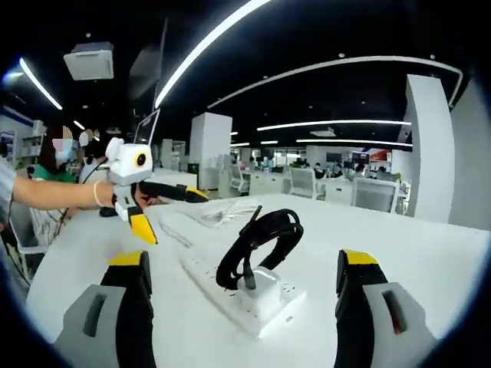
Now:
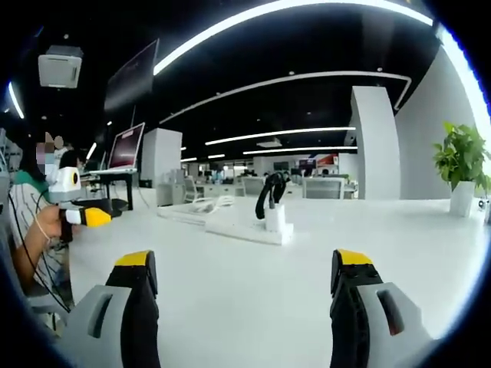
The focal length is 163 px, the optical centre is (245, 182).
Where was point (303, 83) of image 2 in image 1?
[355, 68]
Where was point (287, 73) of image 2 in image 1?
[337, 56]
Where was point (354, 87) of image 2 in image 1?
[408, 76]
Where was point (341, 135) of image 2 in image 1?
[395, 129]
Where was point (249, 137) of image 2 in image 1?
[301, 125]
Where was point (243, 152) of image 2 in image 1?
[296, 140]
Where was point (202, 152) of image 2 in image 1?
[255, 137]
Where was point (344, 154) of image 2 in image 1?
[397, 151]
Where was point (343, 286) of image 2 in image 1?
on the gripper
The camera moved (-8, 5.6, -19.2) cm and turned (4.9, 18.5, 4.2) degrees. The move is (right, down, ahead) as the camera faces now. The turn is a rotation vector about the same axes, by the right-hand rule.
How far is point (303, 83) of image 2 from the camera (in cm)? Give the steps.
Match in image 1: (355, 68)
Lens distortion: too large to triangulate
Depth by eye ≈ 247.8 cm
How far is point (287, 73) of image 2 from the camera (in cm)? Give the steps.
Match in image 1: (337, 56)
Lens distortion: too large to triangulate
Depth by eye ≈ 226.7 cm
